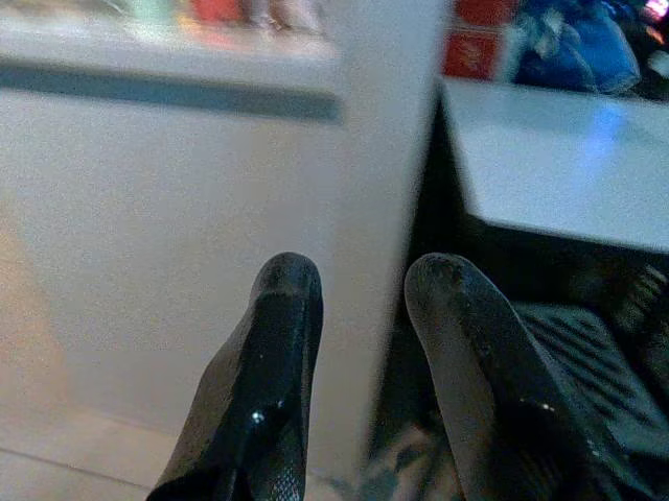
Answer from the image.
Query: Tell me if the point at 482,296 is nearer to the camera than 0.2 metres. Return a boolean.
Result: true
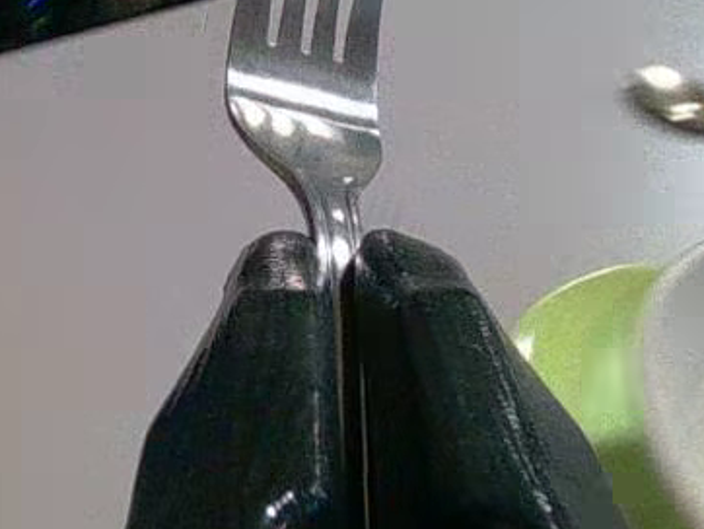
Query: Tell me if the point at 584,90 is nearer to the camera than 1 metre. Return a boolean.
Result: true
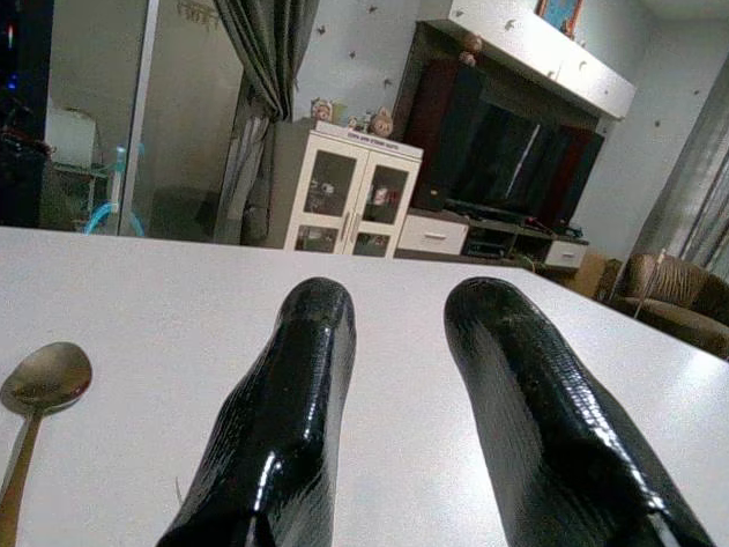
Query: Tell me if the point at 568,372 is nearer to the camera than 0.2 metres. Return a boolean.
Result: true
